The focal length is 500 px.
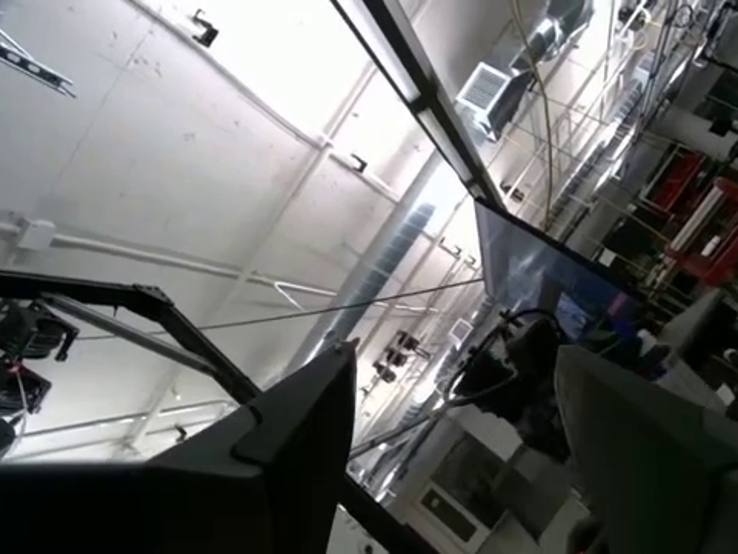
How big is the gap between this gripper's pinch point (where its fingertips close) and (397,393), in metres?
5.247

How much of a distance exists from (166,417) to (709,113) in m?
5.524

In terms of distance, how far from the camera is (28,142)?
6.840ft

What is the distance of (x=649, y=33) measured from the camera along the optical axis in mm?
4857

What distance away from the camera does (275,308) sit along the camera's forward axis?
4113 mm

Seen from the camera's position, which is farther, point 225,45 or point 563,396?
point 225,45

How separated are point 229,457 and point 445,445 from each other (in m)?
4.890

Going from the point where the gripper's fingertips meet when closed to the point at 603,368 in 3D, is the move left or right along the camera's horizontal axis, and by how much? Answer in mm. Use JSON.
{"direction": "right", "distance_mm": 22}

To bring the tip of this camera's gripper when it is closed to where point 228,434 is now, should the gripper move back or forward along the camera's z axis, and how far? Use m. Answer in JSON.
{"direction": "back", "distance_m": 0.039}

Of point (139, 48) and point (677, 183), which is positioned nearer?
point (139, 48)

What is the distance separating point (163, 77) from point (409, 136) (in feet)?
7.055

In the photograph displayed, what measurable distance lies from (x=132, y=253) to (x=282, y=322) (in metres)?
1.659

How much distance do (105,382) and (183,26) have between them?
6.885 feet

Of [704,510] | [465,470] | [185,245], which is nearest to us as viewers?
[704,510]

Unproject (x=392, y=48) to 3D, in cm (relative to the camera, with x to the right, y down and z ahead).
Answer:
(10.5, -96.0, 211.5)

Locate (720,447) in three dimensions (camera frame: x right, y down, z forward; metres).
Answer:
(0.044, 0.021, 0.059)

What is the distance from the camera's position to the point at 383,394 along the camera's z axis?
522.5cm

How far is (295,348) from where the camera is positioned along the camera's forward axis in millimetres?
4594

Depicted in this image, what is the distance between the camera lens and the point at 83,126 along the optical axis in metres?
2.200

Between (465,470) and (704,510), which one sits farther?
(465,470)

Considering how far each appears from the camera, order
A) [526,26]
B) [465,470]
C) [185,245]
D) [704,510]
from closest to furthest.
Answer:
[704,510], [185,245], [526,26], [465,470]

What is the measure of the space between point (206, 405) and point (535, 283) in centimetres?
348.8

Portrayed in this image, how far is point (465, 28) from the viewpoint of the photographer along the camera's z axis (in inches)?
141.72

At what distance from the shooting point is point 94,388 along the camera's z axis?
10.266 feet

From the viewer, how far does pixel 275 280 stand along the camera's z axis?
12.681 feet

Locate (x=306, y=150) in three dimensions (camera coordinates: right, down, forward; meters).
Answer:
(-0.393, -0.819, 3.305)

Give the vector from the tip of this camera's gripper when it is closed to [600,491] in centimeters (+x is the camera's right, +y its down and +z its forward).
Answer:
(2.0, 1.8, -2.5)
